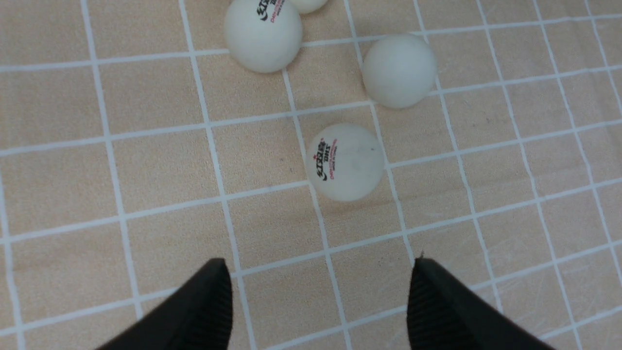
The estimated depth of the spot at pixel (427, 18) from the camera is 10.9 in.
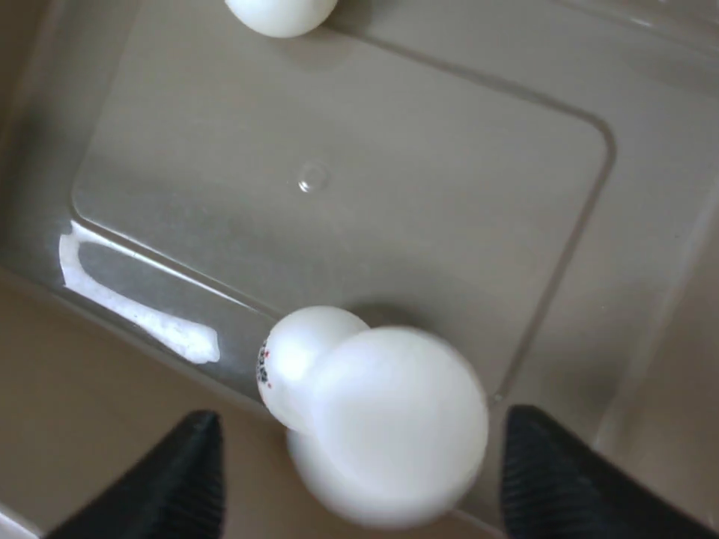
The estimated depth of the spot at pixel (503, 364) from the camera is 8.4 in.
